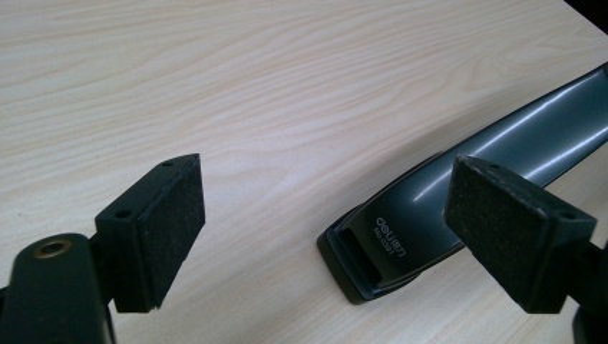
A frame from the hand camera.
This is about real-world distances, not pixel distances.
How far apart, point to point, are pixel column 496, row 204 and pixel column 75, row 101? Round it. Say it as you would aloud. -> Twenty-four centimetres
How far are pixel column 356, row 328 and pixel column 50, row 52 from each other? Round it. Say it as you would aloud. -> Twenty-seven centimetres
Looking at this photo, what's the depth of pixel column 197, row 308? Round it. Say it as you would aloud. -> Sixteen centimetres
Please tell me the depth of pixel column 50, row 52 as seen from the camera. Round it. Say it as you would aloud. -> Twenty-two centimetres
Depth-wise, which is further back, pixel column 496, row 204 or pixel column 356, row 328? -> Pixel column 356, row 328
